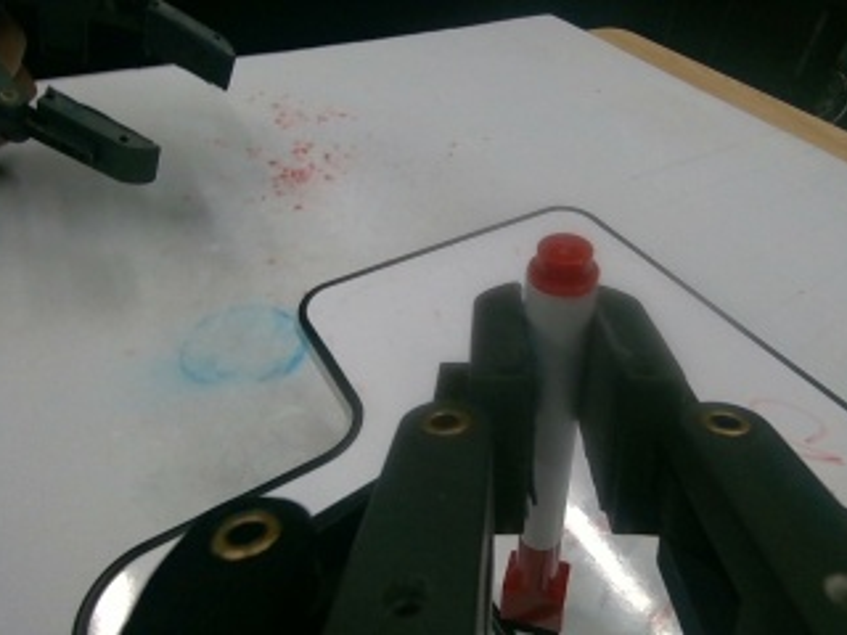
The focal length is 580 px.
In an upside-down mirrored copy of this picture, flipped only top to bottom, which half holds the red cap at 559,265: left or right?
Right
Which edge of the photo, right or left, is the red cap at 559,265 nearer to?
Right
